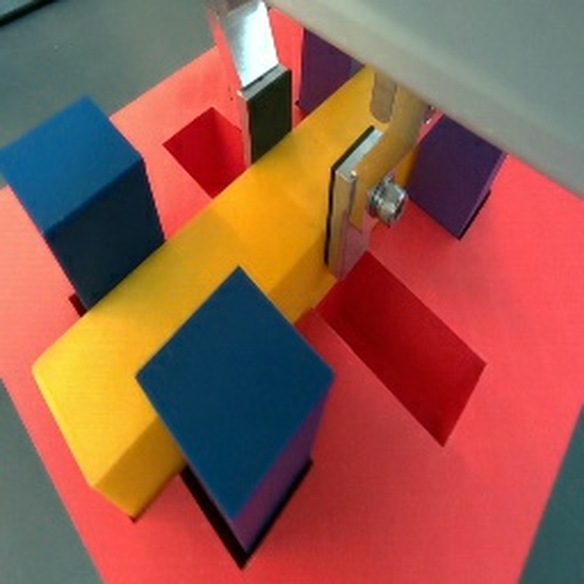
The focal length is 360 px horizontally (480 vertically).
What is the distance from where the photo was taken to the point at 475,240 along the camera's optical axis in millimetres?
163

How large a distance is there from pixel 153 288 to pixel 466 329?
12.0 centimetres

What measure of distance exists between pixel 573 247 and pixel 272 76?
0.489ft

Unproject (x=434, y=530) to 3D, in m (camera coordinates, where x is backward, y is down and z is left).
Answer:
(-0.113, 0.058, -0.048)

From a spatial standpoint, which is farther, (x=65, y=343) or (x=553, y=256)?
(x=553, y=256)

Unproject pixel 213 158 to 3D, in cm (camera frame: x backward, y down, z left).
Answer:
(-21.7, -6.1, 4.4)

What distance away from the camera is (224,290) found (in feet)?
0.270

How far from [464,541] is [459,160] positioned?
0.108 m

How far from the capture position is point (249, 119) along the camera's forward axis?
0.129 m

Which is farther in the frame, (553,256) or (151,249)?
(553,256)

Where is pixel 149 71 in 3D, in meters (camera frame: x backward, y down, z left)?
(-0.294, -0.137, 0.113)

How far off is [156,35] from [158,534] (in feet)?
1.041

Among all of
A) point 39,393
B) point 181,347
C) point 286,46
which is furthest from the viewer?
point 286,46

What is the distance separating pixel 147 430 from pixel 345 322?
0.411 feet

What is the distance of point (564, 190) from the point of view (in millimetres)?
178

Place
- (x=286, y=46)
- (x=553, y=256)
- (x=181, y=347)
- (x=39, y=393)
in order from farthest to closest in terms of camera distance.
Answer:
(x=286, y=46)
(x=553, y=256)
(x=39, y=393)
(x=181, y=347)

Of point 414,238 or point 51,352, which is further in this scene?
point 414,238

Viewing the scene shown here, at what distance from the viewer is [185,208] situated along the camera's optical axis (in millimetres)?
165

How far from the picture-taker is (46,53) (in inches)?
11.76

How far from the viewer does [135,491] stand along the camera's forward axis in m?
0.104

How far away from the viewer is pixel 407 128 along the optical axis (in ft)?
0.319

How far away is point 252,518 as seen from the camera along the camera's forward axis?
0.080m

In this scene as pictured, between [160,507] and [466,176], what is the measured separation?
0.491 feet
